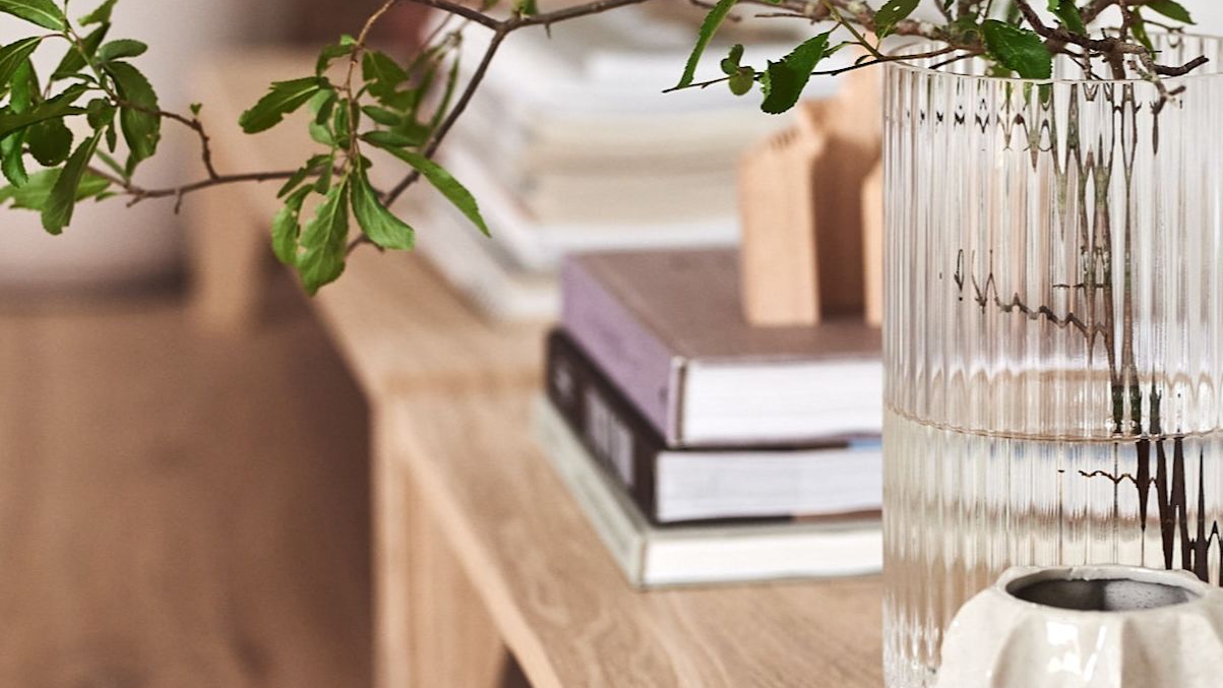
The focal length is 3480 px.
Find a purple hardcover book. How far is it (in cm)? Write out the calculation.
Pixel: (716, 352)
Edge pixels: (562, 289), (881, 418)
Apparent span = sqrt((881 - 562)^2 + (418 - 289)^2) = 344 px
Real span: about 15.4 cm
Depth = focal length * real span / apparent span = 3480 * 15.4 / 344 = 155.8 cm
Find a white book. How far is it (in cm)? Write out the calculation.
Pixel: (704, 540)
Edge pixels: (542, 448), (877, 569)
Apparent span = sqrt((877 - 542)^2 + (569 - 448)^2) = 356 px
Real span: about 15.7 cm
Depth = focal length * real span / apparent span = 3480 * 15.7 / 356 = 153.5 cm
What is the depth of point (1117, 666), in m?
1.189
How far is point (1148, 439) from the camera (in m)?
1.310
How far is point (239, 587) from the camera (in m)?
2.232
